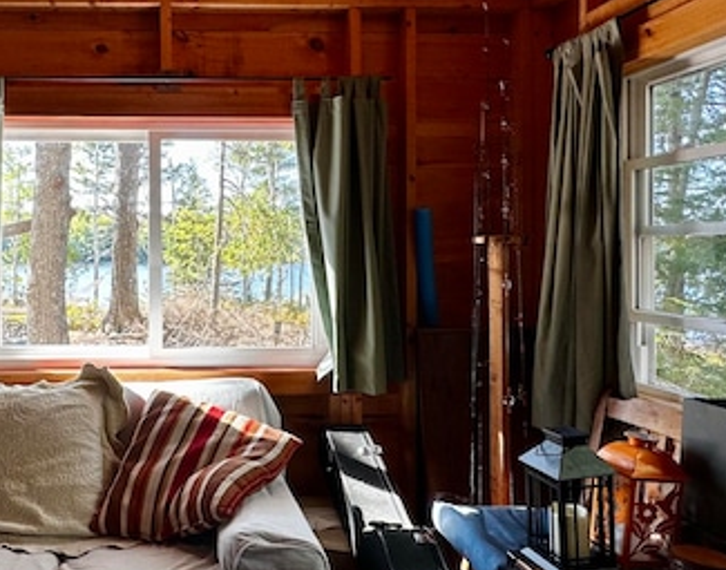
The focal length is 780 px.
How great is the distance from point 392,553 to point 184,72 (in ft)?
6.46

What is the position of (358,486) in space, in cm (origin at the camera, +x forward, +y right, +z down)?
(243, -2, 64)

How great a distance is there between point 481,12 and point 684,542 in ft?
7.33

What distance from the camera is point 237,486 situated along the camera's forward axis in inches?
84.8

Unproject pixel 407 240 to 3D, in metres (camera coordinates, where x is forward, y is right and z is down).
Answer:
(3.13, 0.17, -0.17)

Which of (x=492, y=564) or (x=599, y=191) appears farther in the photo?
(x=599, y=191)

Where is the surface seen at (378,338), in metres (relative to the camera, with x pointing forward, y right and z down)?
(2.93, 0.05, 0.21)

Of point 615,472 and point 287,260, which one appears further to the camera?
point 287,260

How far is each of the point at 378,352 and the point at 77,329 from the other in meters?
1.21

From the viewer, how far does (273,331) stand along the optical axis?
3.16m

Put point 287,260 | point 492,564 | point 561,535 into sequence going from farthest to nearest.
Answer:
point 287,260 → point 492,564 → point 561,535

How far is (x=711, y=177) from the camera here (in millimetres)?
2471

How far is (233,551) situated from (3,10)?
2.29 metres

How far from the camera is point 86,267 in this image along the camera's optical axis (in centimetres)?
303

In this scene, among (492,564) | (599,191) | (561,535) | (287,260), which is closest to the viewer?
(561,535)

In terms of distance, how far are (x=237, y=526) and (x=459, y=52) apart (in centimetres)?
212

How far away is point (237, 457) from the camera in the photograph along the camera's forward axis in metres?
2.29

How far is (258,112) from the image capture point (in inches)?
121

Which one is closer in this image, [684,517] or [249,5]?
[684,517]

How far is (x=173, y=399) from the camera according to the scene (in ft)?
8.14

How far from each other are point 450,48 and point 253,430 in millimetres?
1748

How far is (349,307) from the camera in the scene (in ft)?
9.69

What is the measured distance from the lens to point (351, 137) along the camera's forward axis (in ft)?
9.81
